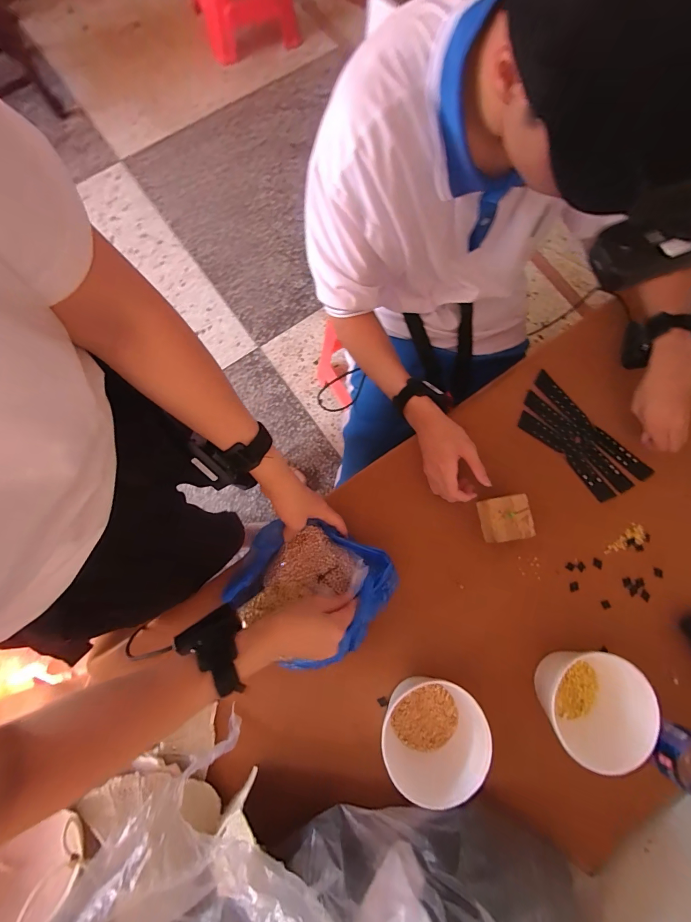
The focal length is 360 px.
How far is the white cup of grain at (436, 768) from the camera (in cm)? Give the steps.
Edges: (436, 680), (436, 810)
Actual span ≈ 16.2 cm
Span in pixels = 810 - 680 = 130 px
Distance from the camera = focal length * actual span / span in pixels = 360 * 16.2 / 130 = 44.9 cm
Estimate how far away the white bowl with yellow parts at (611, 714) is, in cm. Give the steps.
Edges: (541, 705), (659, 706)
Actual span ≈ 14.8 cm
Span in pixels = sqrt((659 - 541)^2 + (706 - 705)^2) = 118 px
Distance from the camera = focal length * actual span / span in pixels = 360 * 14.8 / 118 = 45.2 cm
